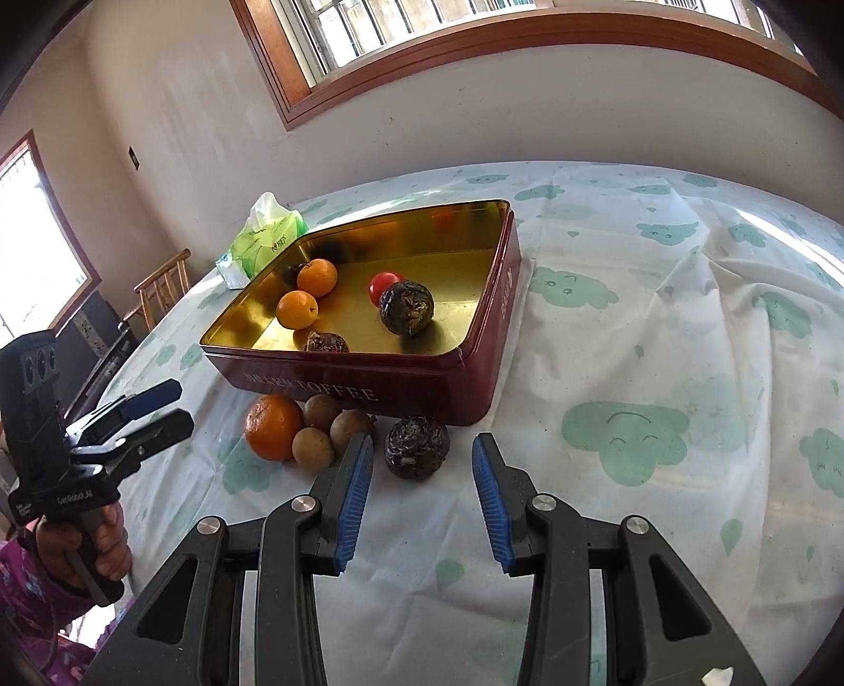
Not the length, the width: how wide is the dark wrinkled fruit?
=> ~1.2 inches.
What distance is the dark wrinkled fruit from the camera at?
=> ~5.5 inches.
